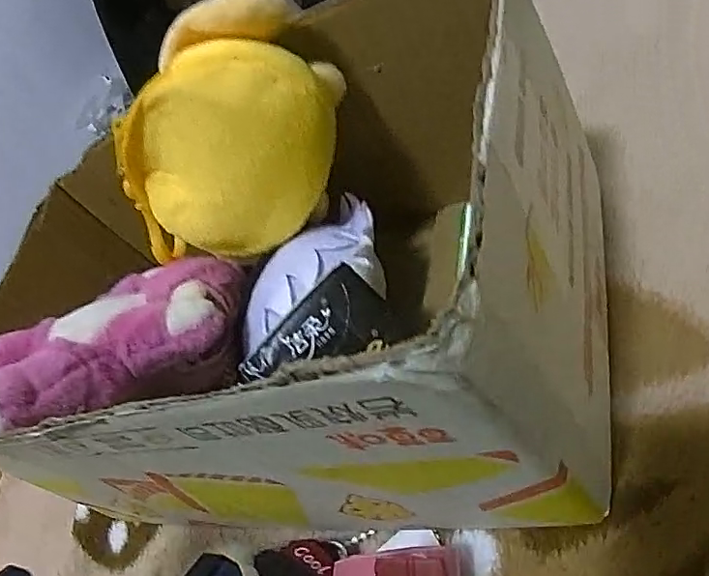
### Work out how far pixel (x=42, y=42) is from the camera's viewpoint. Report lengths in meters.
1.090 meters

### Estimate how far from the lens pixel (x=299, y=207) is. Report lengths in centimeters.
21.5 centimeters

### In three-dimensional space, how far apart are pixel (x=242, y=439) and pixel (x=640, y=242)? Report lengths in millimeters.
161 millimeters

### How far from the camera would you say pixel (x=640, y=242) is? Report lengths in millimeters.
204 millimeters

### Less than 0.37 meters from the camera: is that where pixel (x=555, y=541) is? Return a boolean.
true

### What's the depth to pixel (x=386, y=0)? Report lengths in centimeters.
18.3 centimeters

